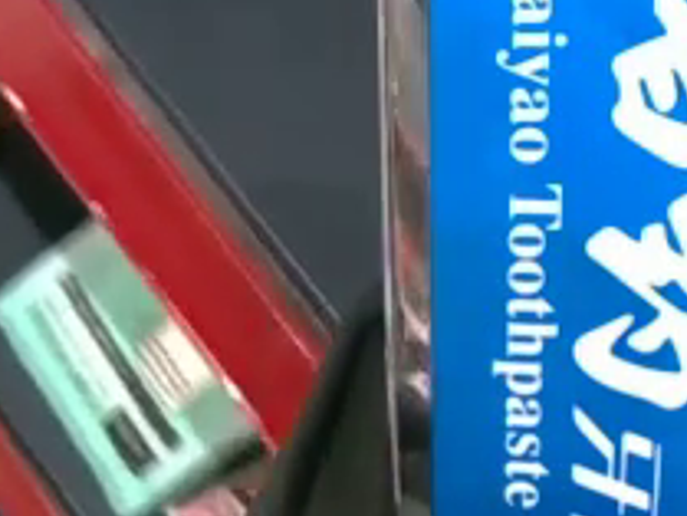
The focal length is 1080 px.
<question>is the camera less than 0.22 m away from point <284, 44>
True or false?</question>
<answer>False</answer>
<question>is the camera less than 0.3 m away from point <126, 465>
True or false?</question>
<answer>False</answer>
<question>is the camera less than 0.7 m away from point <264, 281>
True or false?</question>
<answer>True</answer>
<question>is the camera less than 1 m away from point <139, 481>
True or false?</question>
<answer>True</answer>
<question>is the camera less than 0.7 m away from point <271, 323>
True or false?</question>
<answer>True</answer>
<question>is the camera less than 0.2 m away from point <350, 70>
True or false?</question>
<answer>False</answer>
